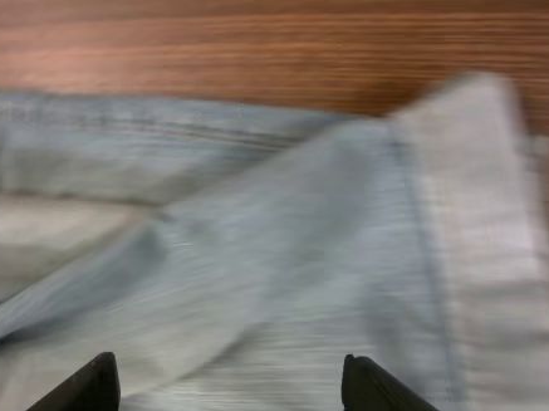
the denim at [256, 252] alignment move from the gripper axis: right by 0.3 inches, down by 0.9 inches
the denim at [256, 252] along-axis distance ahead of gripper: 4.0 inches
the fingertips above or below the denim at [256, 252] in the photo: below
